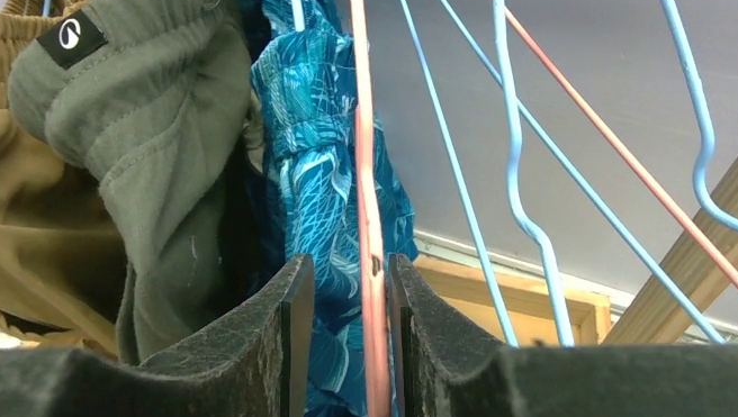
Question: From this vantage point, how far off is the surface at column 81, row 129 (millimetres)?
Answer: 159

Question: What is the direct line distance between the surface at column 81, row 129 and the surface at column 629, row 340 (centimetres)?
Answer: 39.3

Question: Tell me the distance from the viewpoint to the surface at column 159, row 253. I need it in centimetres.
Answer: 16.0

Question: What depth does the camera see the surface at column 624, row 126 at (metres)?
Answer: 0.444

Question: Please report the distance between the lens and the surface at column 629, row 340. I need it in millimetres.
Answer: 380

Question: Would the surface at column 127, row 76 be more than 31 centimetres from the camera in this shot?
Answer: No.

